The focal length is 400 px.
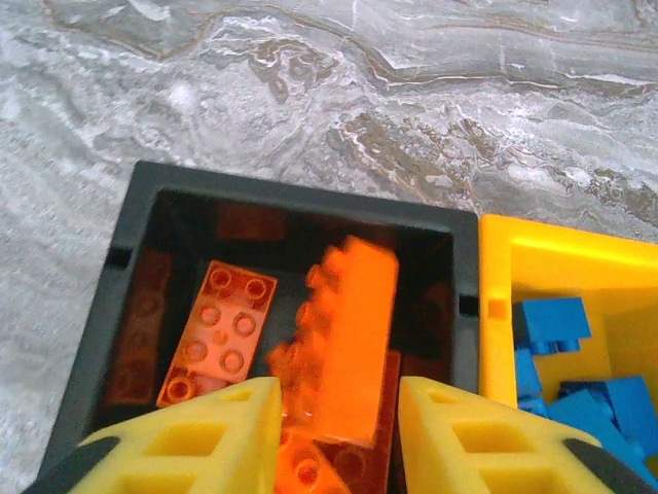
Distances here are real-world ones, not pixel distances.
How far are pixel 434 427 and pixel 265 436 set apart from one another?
0.113ft

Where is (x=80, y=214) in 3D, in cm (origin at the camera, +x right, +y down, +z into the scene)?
(-12.9, -1.7, 20.4)

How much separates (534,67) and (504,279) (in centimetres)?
21.4

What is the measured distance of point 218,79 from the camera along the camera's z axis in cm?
24.1

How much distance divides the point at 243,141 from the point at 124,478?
0.650ft

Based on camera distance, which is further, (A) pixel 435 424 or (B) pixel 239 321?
(B) pixel 239 321

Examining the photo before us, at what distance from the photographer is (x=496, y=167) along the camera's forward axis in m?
0.25

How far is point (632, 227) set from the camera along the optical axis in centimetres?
24.6

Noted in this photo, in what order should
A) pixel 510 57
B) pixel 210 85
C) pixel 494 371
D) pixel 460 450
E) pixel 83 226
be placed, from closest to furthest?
pixel 460 450 < pixel 494 371 < pixel 83 226 < pixel 210 85 < pixel 510 57

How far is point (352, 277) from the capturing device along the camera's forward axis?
0.458ft

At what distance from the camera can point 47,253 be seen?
0.20m

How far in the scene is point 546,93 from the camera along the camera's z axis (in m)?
0.27

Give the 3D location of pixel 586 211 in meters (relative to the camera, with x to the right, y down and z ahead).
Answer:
(0.155, -0.022, 0.246)

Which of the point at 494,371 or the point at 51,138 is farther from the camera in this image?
the point at 51,138

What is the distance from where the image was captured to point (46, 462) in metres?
0.10

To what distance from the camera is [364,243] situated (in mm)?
148

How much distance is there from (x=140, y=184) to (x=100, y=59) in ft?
0.52
